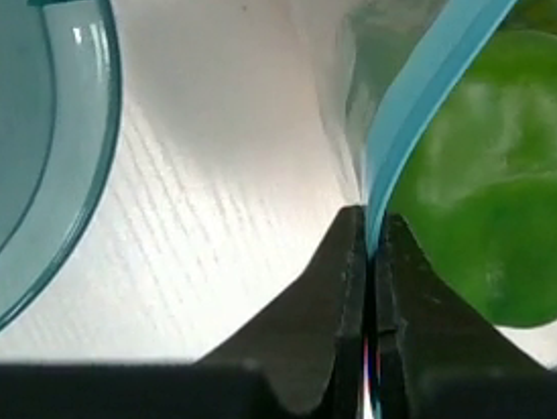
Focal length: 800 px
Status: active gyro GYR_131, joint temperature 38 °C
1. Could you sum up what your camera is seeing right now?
My dark gripper is pinching the blue edge of a clear plastic bag beside something smooth and green, with part of a clear, bluish round bowl on the left, all over a pale surface.
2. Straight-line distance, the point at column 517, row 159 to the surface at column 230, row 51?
15.3 cm
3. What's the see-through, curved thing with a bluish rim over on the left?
A clear bowl
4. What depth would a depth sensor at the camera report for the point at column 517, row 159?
17.5 cm
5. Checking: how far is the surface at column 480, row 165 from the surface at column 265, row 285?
16.6 cm
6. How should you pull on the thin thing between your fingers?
Gently, so it doesn't tear
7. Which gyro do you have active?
The active gyro is GYR_131.
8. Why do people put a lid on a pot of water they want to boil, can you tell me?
A lid keeps the heat in, so the water boils sooner.
